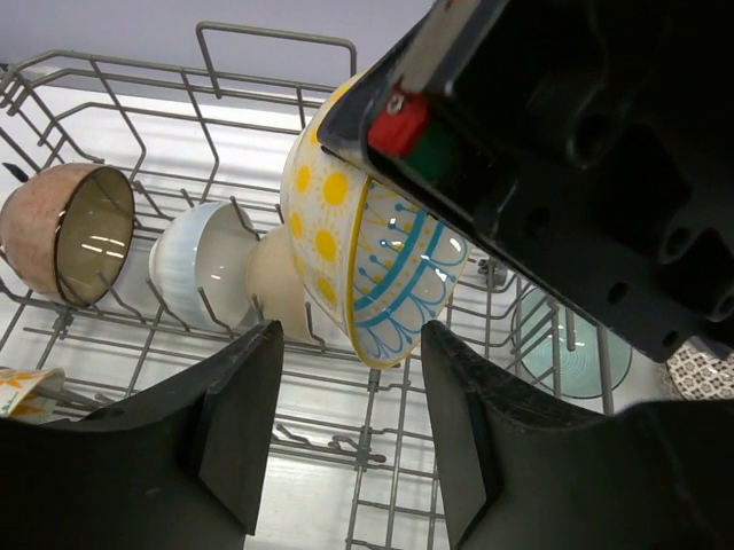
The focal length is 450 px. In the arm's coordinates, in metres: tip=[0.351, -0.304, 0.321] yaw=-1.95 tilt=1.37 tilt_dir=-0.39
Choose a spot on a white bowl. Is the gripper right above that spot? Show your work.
White bowl: pixel (202, 251)
Going straight down, the gripper lands at: (352, 330)
Offset right in the picture ≈ -0.118 m
Offset up in the picture ≈ 0.135 m
Picture right, in the arm's axes = (cos(yaw), sin(yaw)) = (cos(-1.95), sin(-1.95)) = (-0.370, -0.929)
Picture up, in the arm's axes = (-sin(yaw), cos(yaw)) = (0.929, -0.370)
Move = offset right × picture right + offset up × picture up = -0.118 × (-0.370, -0.929) + 0.135 × (0.929, -0.370) = (0.169, 0.060) m
Target = tip + move = (0.351, -0.304) + (0.169, 0.060) = (0.520, -0.244) m
Length of the move = √(0.169² + 0.060²) = 0.179 m
Lined up (within 0.02 m)? 0.179 ≥ 0.02, so no
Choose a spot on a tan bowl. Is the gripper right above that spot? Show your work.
Tan bowl: pixel (67, 197)
Going straight down, the gripper lands at: (352, 330)
Offset right in the picture ≈ -0.218 m
Offset up in the picture ≈ 0.162 m
Picture right, in the arm's axes = (cos(yaw), sin(yaw)) = (cos(-1.95), sin(-1.95)) = (-0.370, -0.929)
Picture up, in the arm's axes = (-sin(yaw), cos(yaw)) = (0.929, -0.370)
Move = offset right × picture right + offset up × picture up = -0.218 × (-0.370, -0.929) + 0.162 × (0.929, -0.370) = (0.231, 0.143) m
Target = tip + move = (0.351, -0.304) + (0.231, 0.143) = (0.582, -0.161) m
Length of the move = √(0.231² + 0.143²) = 0.272 m
Lined up (within 0.02 m)? 0.272 ≥ 0.02, so no
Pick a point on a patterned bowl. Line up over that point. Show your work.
Patterned bowl: pixel (379, 264)
Going straight down, the gripper lands at: (352, 330)
Offset right in the picture ≈ 0.013 m
Offset up in the picture ≈ 0.050 m
Picture right, in the arm's axes = (cos(yaw), sin(yaw)) = (cos(-1.95), sin(-1.95)) = (-0.370, -0.929)
Picture up, in the arm's axes = (-sin(yaw), cos(yaw)) = (0.929, -0.370)
Move = offset right × picture right + offset up × picture up = 0.013 × (-0.370, -0.929) + 0.050 × (0.929, -0.370) = (0.042, -0.031) m
Target = tip + move = (0.351, -0.304) + (0.042, -0.031) = (0.393, -0.335) m
Length of the move = √(0.042² + (-0.031)²) = 0.052 m
Lined up before moving (within 0.02 m)? 0.052 ≥ 0.02, so no
